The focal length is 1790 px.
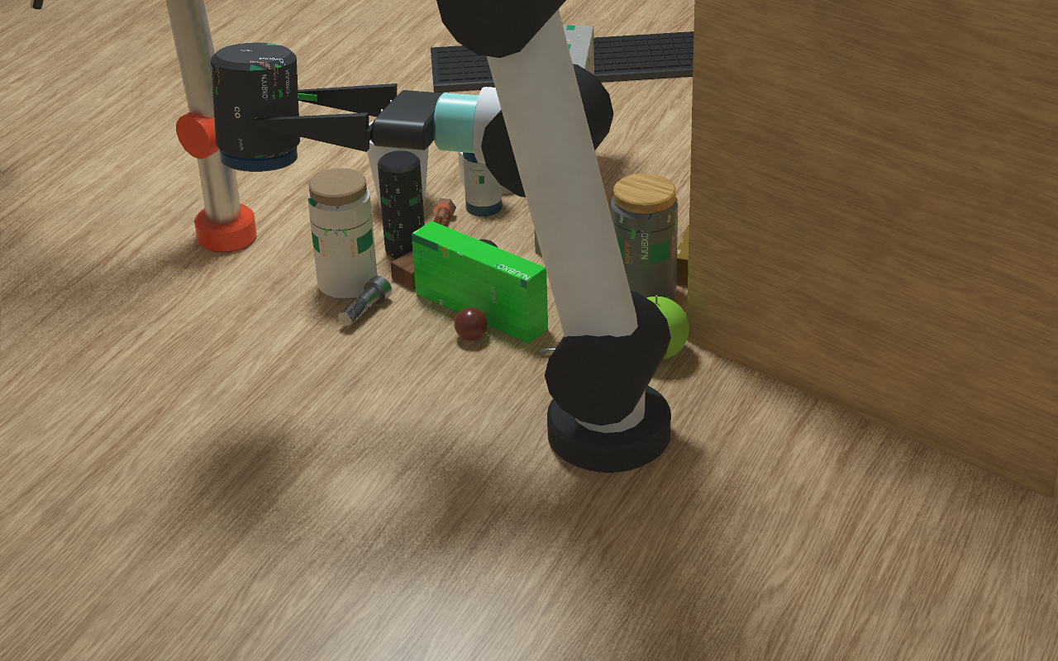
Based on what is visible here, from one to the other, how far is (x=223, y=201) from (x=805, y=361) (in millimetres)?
778

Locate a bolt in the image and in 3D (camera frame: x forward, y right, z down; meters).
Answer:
(444, 211), at (2.347, -0.111, -0.156)

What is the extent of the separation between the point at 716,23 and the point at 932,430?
19.45 inches

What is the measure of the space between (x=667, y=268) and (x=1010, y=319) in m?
0.48

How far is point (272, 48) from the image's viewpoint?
189.8cm

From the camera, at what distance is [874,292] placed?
189.6 centimetres

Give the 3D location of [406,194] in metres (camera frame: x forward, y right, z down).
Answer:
(2.229, -0.152, -0.169)

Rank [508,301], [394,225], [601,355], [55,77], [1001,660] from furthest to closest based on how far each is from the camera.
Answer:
[55,77] > [394,225] > [508,301] > [601,355] > [1001,660]

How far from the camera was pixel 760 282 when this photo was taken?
1999 mm

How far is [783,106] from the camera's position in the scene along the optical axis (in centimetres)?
186.2

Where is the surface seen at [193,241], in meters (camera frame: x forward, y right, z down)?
(2.340, -0.437, -0.116)

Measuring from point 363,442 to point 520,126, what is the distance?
1.419 feet

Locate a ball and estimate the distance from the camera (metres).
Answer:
(470, 324), 2.108 metres

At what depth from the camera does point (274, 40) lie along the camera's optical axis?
2837mm

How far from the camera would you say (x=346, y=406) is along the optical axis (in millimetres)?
2033

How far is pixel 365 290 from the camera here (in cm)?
218.8

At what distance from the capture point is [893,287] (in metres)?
1.88

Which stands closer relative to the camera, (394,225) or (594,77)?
(594,77)

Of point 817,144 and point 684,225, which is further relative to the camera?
point 684,225
